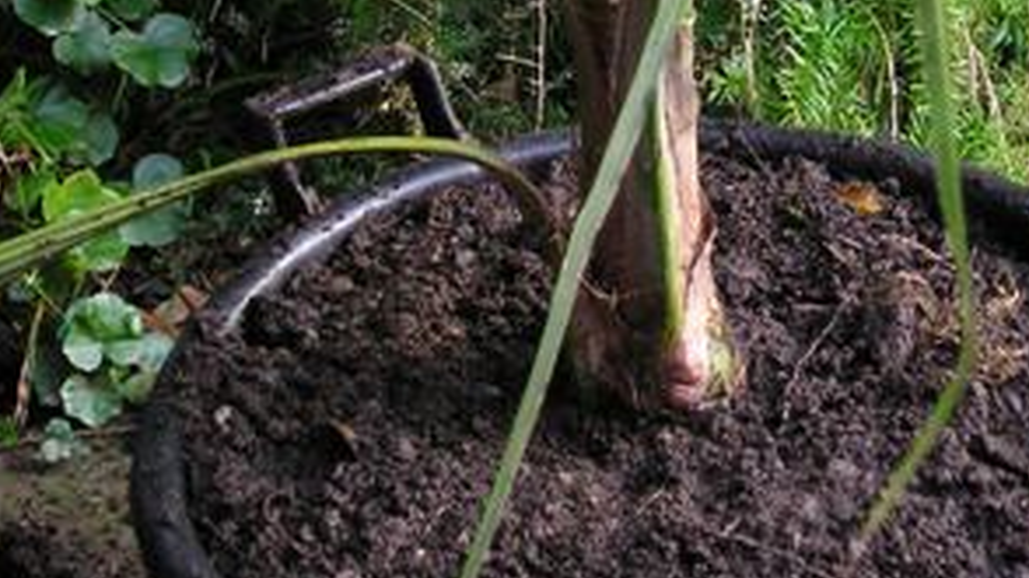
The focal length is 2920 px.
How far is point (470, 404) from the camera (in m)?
1.320
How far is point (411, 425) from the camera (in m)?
1.305
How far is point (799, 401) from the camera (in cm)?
133.3
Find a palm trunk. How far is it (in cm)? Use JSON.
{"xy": [656, 267], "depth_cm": 126.6}
